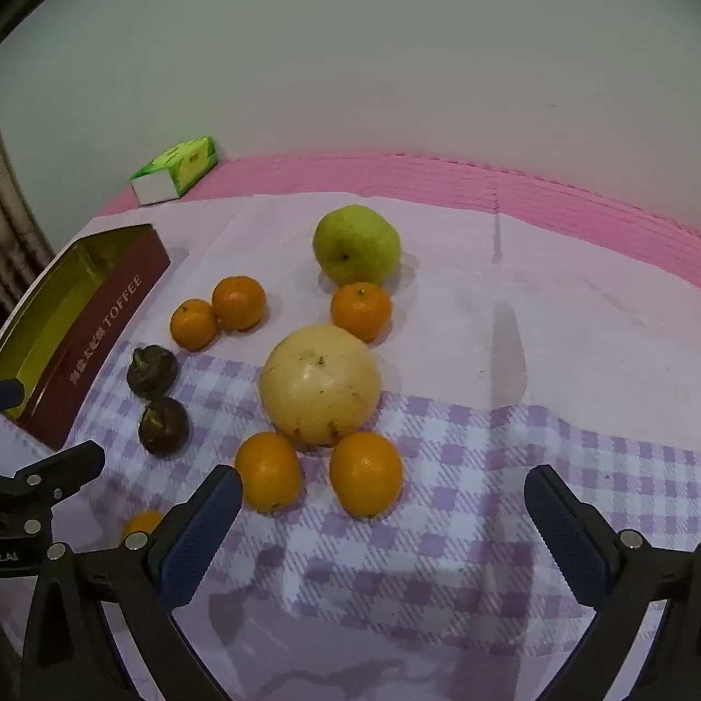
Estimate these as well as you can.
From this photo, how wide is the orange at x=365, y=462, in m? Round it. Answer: about 0.03 metres
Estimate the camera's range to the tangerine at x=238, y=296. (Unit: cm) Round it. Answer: about 20 centimetres
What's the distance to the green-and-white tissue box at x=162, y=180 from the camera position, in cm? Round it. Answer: about 37 centimetres
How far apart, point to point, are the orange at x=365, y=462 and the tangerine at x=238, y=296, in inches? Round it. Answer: about 5 inches
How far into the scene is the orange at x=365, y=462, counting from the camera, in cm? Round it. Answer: about 14 centimetres
